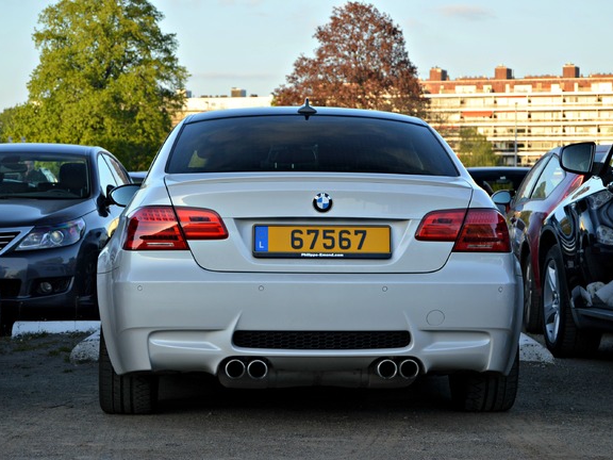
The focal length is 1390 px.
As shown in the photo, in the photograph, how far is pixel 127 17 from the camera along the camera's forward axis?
251 ft

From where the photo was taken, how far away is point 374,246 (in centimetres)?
589

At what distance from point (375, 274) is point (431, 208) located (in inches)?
15.5

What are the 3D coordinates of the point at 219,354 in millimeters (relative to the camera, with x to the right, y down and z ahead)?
(-365, 522, 5835)

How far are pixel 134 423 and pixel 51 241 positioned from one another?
5.26 metres

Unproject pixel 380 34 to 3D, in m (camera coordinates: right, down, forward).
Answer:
(3.77, -9.96, 70.60)

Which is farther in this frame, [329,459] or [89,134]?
[89,134]

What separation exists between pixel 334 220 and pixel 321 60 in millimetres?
64223

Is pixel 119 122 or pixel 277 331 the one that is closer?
pixel 277 331

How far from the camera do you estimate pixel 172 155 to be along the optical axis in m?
6.61

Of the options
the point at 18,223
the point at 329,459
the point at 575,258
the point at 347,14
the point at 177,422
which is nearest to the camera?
the point at 329,459

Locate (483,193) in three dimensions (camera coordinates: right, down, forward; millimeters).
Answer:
(800, -166, 6252)

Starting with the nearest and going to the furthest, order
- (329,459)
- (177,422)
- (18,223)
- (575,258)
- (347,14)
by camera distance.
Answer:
(329,459), (177,422), (575,258), (18,223), (347,14)

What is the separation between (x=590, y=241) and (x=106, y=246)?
125 inches

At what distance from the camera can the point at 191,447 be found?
18.3 ft

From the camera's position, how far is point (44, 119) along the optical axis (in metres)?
75.7

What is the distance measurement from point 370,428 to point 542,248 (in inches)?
164

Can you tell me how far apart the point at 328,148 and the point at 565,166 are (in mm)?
2305

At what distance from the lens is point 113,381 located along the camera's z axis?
6.39m

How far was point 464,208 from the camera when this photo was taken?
6.04 metres

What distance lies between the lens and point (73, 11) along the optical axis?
250 feet

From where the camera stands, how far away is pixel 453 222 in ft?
19.7
